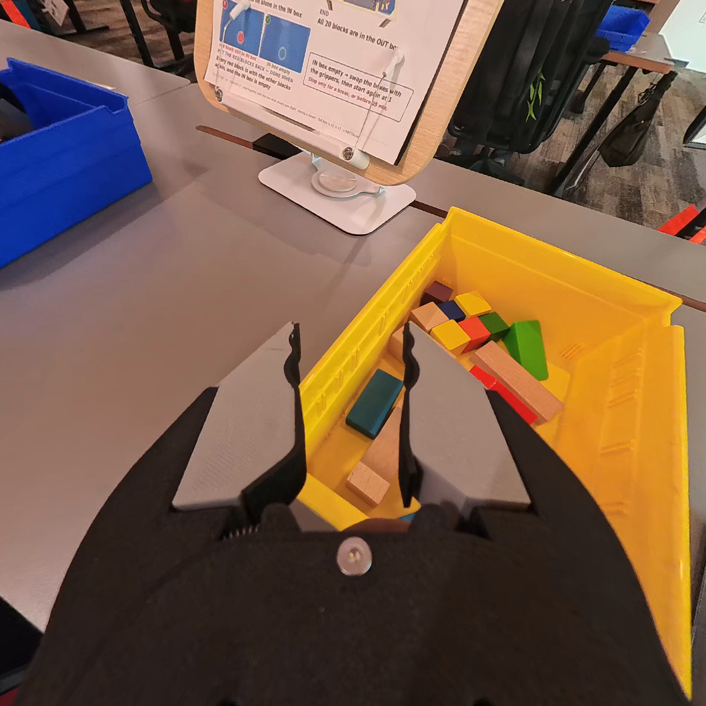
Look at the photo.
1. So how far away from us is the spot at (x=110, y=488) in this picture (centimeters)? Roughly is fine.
About 23 centimeters.
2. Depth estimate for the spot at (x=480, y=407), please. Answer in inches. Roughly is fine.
About 3 inches.
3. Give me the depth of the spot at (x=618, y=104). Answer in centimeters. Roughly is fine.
About 299 centimeters.
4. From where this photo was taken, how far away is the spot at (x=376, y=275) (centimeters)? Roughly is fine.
About 38 centimeters.
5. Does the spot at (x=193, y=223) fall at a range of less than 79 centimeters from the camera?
Yes.
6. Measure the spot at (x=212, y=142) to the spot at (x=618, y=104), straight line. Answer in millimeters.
About 4382 millimeters.
